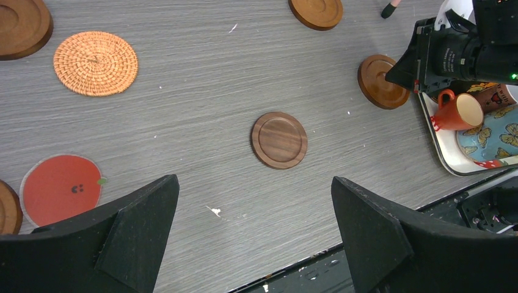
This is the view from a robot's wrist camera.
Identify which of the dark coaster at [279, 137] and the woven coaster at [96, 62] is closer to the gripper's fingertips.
the dark coaster
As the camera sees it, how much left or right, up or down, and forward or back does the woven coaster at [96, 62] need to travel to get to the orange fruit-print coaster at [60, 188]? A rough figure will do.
14 millimeters left, 161 millimeters down, 45 millimeters back
